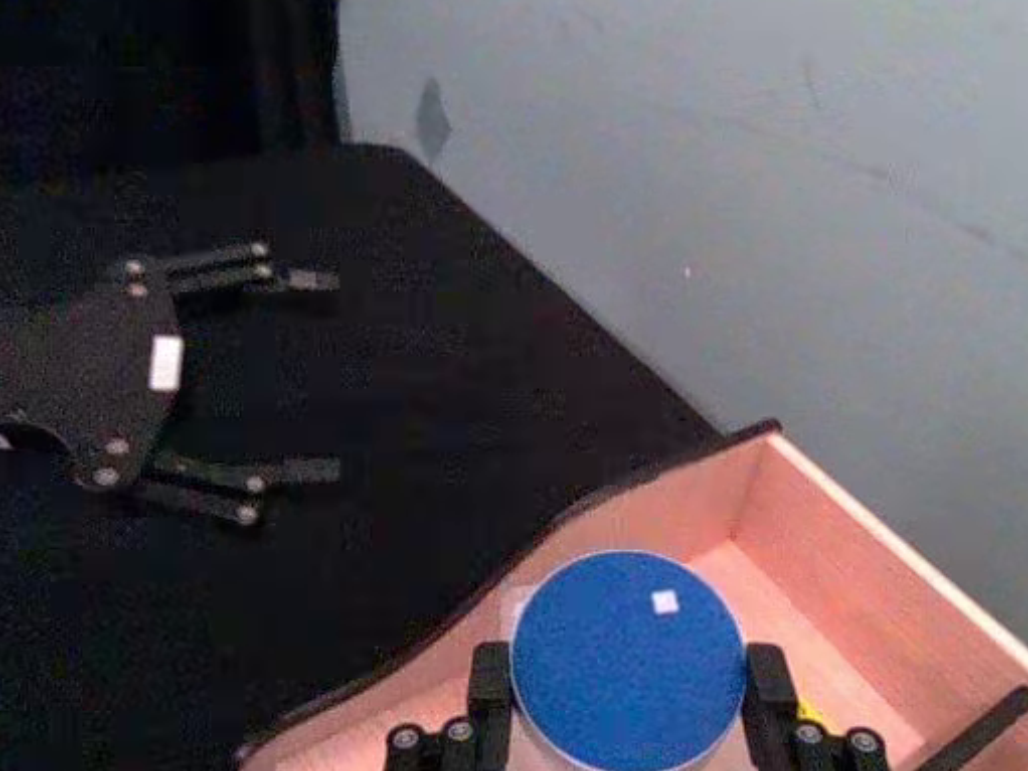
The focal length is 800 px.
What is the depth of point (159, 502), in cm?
24.3
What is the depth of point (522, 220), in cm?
60.7
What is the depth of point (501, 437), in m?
0.455
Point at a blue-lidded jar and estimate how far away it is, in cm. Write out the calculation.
Position in the image: (628, 633)
Edges: (547, 582), (711, 745)
Span in the image = sqrt((711 - 547)**2 + (745 - 582)**2) = 231 px
Physical span ~ 4.4 cm
Distance from the camera = focal length * physical span / span in the image = 800 * 4.4 / 231 = 15.2 cm
